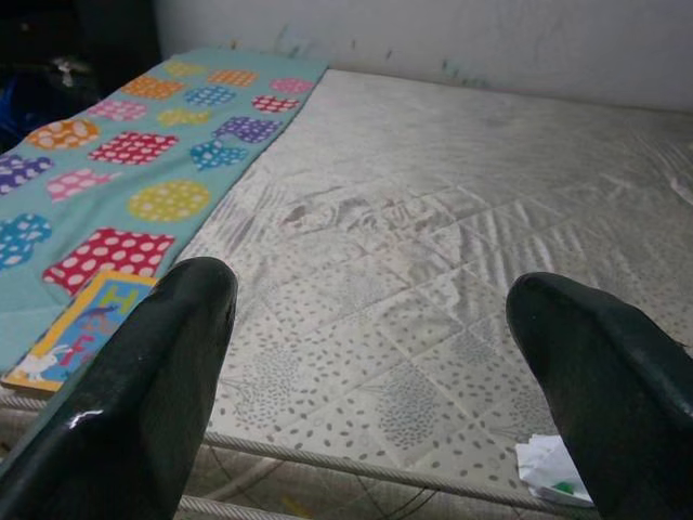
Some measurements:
Determine the additional camera distance of the spot at pixel 77,151 over the spot at pixel 81,342.
(A) 38.5 cm (B) 20.4 cm
Answer: A
Say how far the spot at pixel 564,251 is from the spot at pixel 418,453.
(A) 26.5 cm (B) 89.4 cm (C) 164.3 cm (D) 48.6 cm
Answer: D
Which is farther out, the spot at pixel 564,251 or the spot at pixel 418,453?
(A) the spot at pixel 418,453 (B) the spot at pixel 564,251
Answer: B
